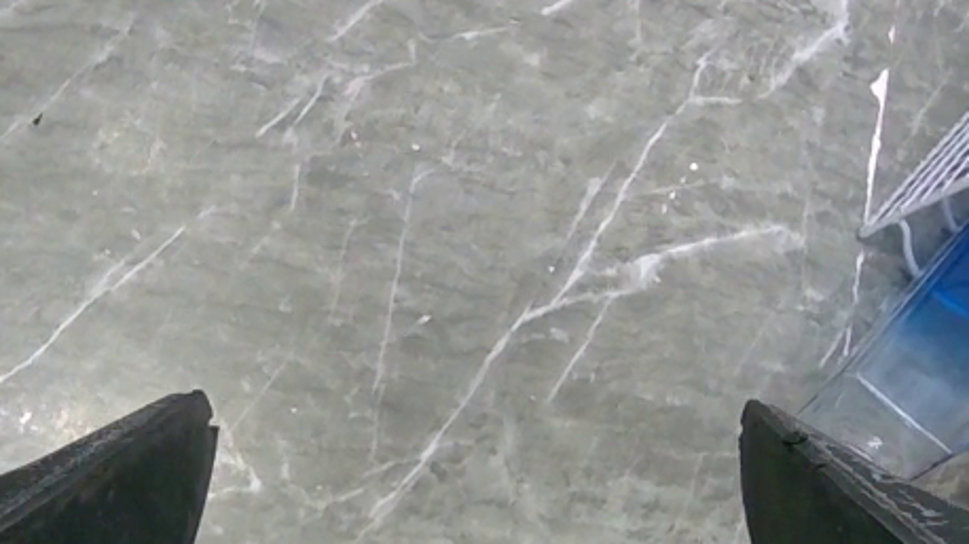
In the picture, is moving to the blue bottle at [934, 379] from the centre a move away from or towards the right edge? Towards.
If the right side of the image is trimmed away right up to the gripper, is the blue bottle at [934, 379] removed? Yes.
